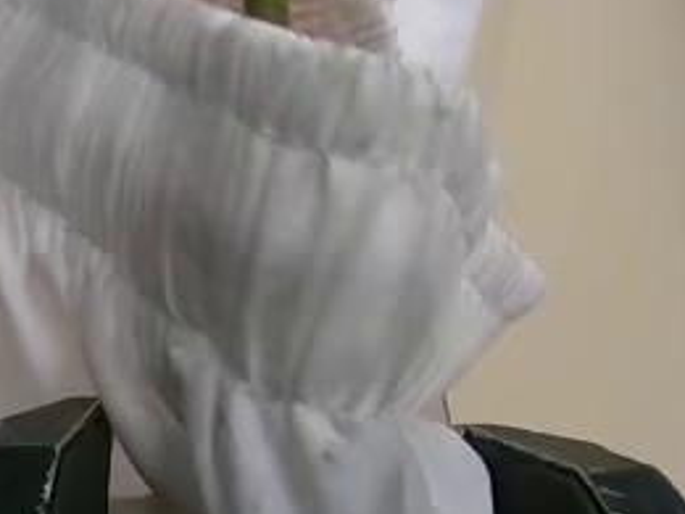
**Question:** How far off is point x=101, y=299 from whoever took this picture in cm?
**Answer:** It's 9 centimeters away.

**Question:** Camera-to-point x=143, y=433 range in cm?
**Answer:** Estimated at 8 centimeters.

**Question:** Which is nearer in depth, point x=54, y=446 or point x=446, y=61?
**Answer:** Point x=54, y=446 is in front.

**Question:** Roughly how far is point x=446, y=61 from point x=143, y=433 in the actual scene in cm?
**Answer:** It comes to 30 centimeters.

